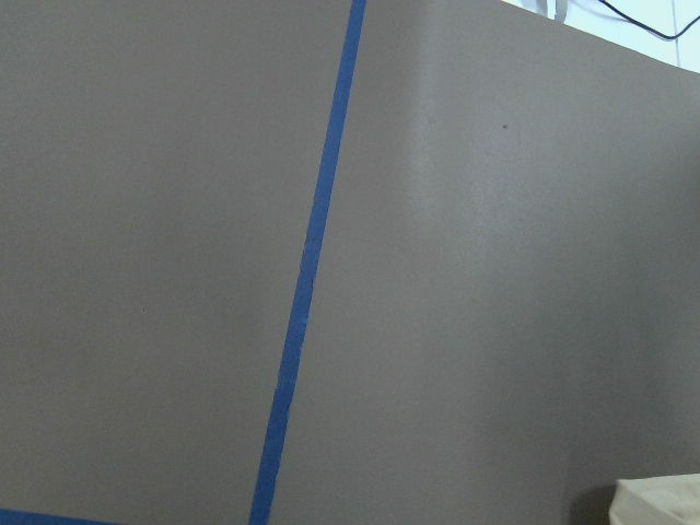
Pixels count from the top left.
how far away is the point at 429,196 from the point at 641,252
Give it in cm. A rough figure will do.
about 17cm
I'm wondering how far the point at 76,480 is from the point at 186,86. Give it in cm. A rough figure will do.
about 22cm
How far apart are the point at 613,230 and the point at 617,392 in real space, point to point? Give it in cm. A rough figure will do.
about 11cm
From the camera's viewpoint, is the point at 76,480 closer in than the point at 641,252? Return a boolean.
true
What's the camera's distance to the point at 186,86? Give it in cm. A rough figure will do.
about 31cm
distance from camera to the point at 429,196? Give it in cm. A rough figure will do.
about 33cm
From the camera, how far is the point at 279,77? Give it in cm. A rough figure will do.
about 33cm
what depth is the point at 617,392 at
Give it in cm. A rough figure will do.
about 33cm
